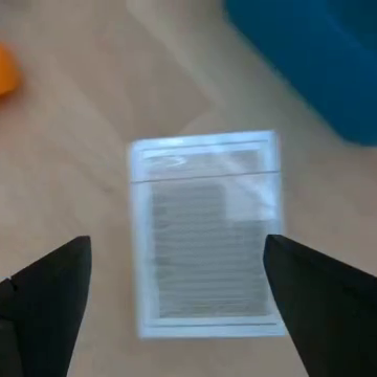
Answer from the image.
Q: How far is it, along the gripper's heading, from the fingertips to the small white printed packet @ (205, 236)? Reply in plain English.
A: The axial distance from the jaws to the small white printed packet @ (205, 236) is 2.2 inches.
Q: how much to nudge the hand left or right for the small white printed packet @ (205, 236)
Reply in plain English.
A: The left/right displacement of the small white printed packet @ (205, 236) relative to the tool tip is 0.8 inches to the right.
